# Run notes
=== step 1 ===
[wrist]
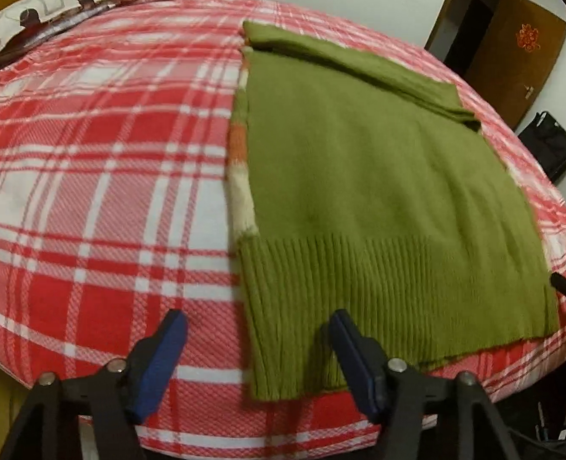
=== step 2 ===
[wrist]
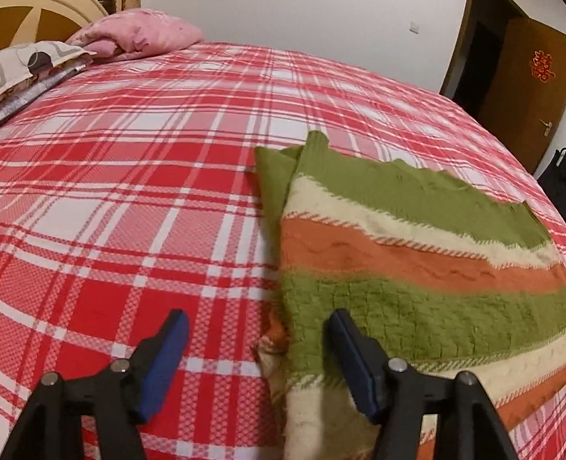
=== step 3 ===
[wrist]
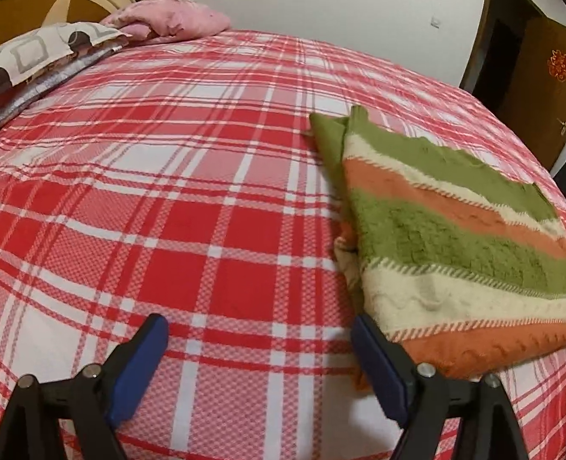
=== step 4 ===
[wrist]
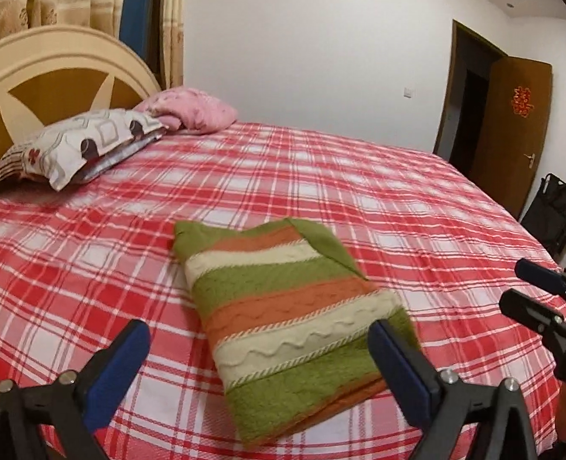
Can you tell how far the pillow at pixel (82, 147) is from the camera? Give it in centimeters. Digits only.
39.8
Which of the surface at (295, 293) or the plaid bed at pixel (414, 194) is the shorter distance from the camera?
surface at (295, 293)
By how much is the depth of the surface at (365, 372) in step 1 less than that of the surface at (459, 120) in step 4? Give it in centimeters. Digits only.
243.7
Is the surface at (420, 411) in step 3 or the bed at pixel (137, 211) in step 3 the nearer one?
surface at (420, 411) in step 3
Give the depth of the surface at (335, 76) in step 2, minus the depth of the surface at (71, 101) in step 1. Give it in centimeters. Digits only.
46.8
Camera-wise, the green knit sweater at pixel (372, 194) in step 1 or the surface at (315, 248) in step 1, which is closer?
surface at (315, 248) in step 1
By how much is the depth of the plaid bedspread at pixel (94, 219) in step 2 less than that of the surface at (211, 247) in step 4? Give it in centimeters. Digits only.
15.7
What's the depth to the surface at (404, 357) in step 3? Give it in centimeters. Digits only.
7.8
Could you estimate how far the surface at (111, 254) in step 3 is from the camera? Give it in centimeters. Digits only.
12.2
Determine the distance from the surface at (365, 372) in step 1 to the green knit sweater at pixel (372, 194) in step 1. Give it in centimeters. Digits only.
10.6
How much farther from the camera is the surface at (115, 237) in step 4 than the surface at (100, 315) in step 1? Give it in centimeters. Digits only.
25.0
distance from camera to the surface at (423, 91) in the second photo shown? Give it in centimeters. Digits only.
100.9
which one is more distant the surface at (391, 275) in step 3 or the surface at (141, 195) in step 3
surface at (141, 195) in step 3
